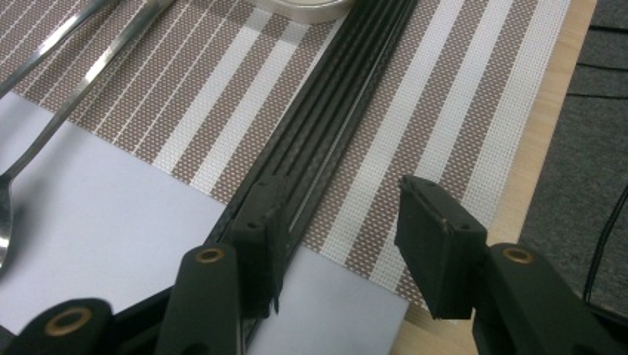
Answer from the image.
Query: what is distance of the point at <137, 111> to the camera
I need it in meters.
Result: 0.164 m
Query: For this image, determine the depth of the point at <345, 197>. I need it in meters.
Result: 0.144 m
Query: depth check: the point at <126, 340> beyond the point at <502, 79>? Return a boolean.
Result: false
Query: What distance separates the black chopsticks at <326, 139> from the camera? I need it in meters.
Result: 0.148 m
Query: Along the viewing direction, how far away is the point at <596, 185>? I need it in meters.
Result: 0.775 m
